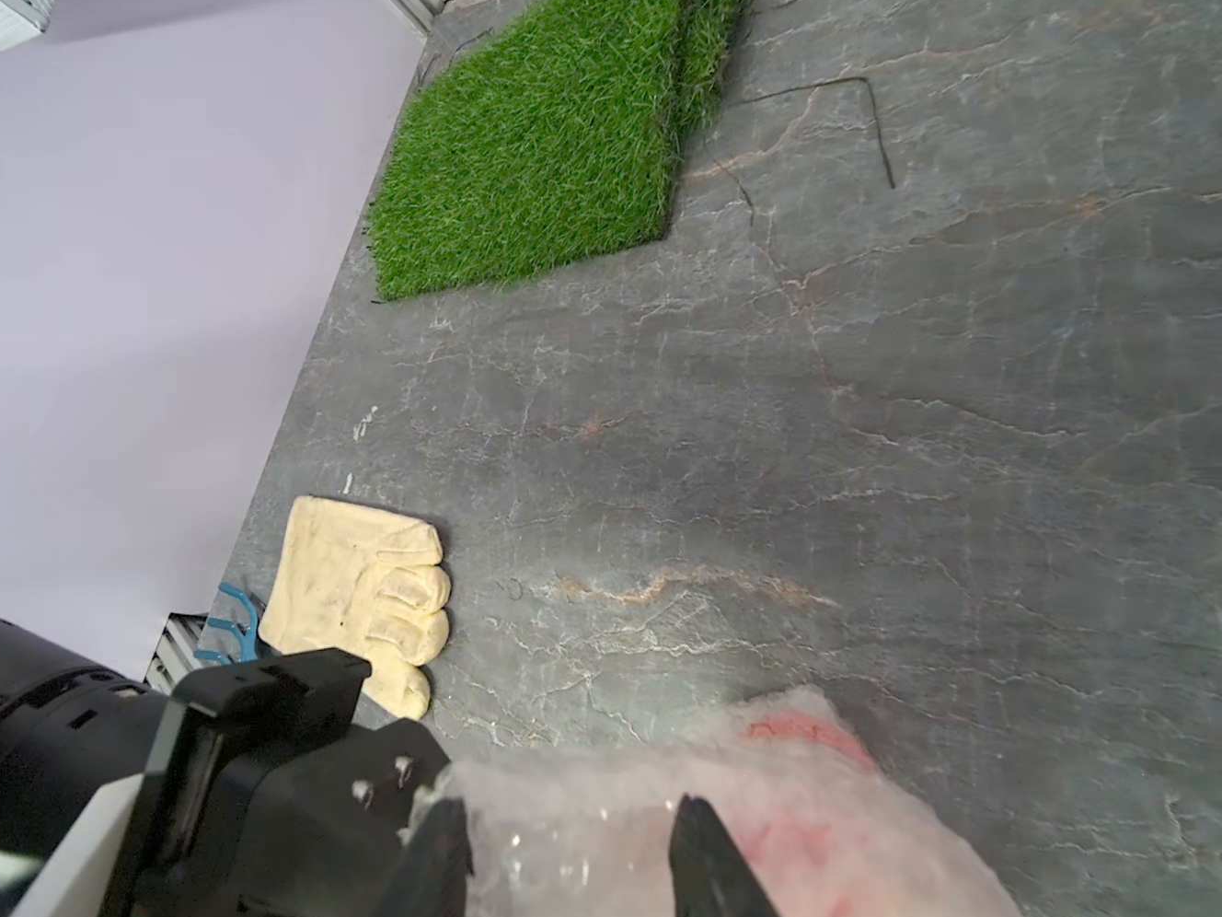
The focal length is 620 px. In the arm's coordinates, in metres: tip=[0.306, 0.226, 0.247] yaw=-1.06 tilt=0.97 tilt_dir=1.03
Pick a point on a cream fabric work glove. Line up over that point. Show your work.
Cream fabric work glove: pixel (360, 589)
Going straight down, the gripper lands at: (872, 765)
Gap right in the image ≈ -0.362 m
Gap up in the image ≈ 0.105 m
Image right, in the arm's axes = (cos(yaw), sin(yaw)) = (cos(-1.06), sin(-1.06)) = (0.489, -0.872)
Image up, in the arm's axes = (-sin(yaw), cos(yaw)) = (0.872, 0.489)
Move = gap right × image right + gap up × image up = -0.362 × (0.489, -0.872) + 0.105 × (0.872, 0.489) = (-0.085, 0.367) m
New position = tip + move = (0.306, 0.226) + (-0.085, 0.367) = (0.221, 0.593) m
Length of the move = √((-0.085)² + 0.367²) = 0.377 m
Lined up before moving (within 0.02 m)? 0.377 ≥ 0.02, so no
